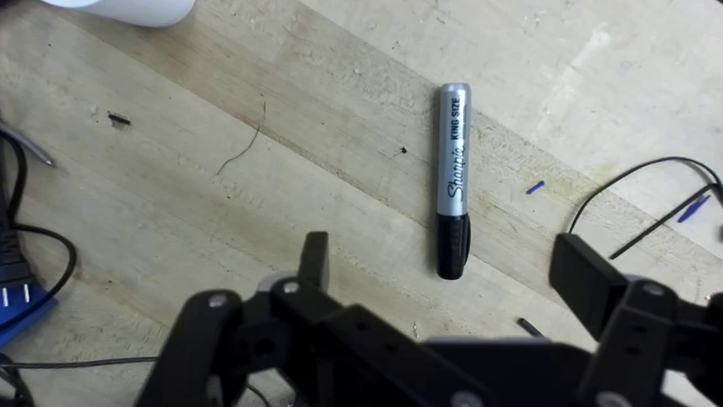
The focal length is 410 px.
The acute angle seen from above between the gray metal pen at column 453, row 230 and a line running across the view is 87°.
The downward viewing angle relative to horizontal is 76°.
